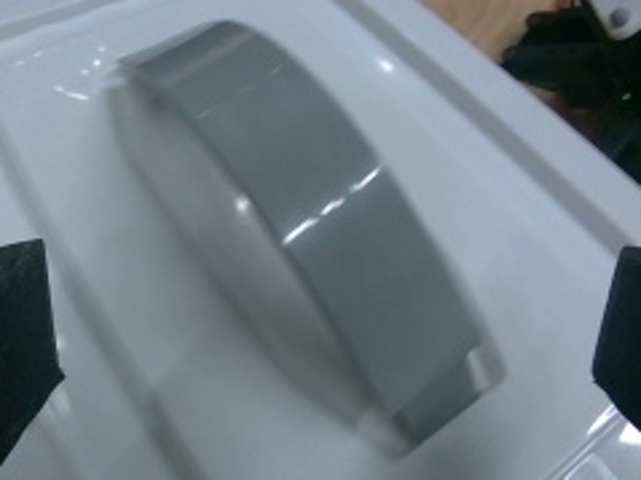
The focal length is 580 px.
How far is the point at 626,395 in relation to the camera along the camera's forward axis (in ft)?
0.284

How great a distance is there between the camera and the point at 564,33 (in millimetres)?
304

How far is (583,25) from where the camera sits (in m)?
0.293

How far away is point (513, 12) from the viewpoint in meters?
0.422

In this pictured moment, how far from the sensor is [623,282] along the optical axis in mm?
86

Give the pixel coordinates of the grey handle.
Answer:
(307, 248)

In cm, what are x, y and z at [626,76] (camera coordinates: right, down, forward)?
(13.5, -7.3, 27.1)

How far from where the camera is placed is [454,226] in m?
0.167

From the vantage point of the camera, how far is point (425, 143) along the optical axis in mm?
181

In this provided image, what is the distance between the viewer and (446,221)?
0.168 metres
